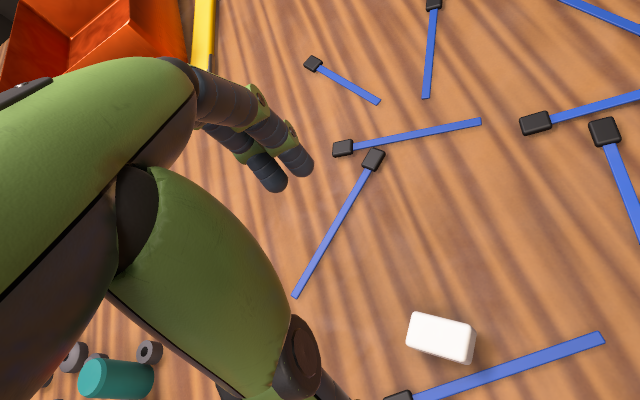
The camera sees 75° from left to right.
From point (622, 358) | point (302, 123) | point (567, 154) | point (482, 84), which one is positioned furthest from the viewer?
point (302, 123)

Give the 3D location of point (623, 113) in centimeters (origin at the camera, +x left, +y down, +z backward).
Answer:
(-26.7, -7.6, -37.0)

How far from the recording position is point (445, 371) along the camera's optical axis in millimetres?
352

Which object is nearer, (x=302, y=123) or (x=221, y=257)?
(x=221, y=257)

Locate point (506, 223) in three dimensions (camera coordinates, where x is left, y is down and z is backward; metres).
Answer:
(-0.168, 0.021, -0.378)

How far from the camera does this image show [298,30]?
2.085 ft

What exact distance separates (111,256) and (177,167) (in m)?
0.599

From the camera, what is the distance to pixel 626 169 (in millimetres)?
350

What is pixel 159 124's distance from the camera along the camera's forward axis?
0.303 feet

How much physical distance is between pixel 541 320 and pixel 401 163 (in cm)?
20.2

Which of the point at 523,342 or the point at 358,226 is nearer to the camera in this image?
the point at 523,342

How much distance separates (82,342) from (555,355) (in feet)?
1.860

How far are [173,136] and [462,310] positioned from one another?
330mm

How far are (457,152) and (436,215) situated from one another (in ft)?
0.233

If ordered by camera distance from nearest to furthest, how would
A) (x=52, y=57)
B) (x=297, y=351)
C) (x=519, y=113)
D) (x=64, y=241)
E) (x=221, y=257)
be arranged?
1. (x=64, y=241)
2. (x=221, y=257)
3. (x=297, y=351)
4. (x=519, y=113)
5. (x=52, y=57)

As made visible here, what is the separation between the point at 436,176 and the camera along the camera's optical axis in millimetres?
429

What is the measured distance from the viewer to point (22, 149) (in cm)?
6.3

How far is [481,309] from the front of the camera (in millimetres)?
359

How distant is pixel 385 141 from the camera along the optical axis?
472mm

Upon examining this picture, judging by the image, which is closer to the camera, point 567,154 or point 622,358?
point 622,358

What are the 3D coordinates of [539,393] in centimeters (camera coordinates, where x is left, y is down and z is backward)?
(-16.5, 14.6, -31.6)

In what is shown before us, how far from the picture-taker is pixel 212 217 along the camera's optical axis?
84mm

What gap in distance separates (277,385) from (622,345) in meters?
0.314
